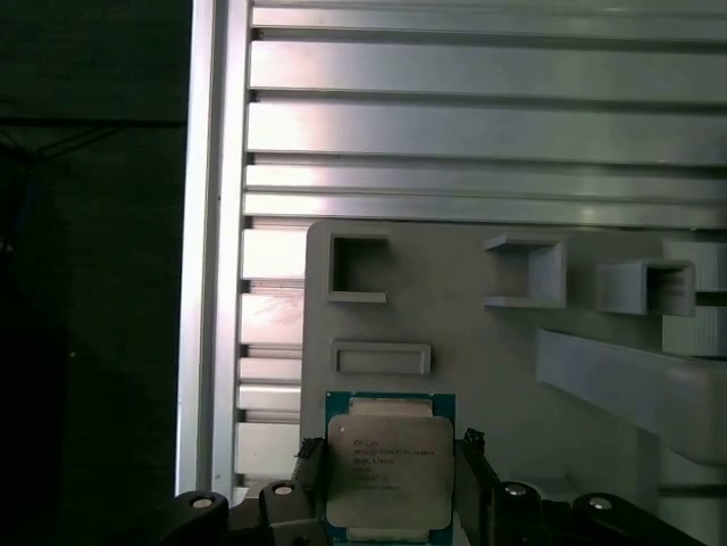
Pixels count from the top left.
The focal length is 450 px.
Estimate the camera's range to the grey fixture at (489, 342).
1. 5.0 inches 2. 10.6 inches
2. 10.6 inches
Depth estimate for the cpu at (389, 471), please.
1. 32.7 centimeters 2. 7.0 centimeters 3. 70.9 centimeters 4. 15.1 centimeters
4. 15.1 centimeters
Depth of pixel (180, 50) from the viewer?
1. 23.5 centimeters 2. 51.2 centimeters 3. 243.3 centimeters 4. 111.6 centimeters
4. 111.6 centimeters
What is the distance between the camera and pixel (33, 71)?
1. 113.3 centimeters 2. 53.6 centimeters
1. 113.3 centimeters
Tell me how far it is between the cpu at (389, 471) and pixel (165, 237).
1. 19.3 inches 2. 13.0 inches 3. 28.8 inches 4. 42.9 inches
4. 42.9 inches
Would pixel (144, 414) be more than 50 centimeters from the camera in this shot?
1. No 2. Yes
2. Yes
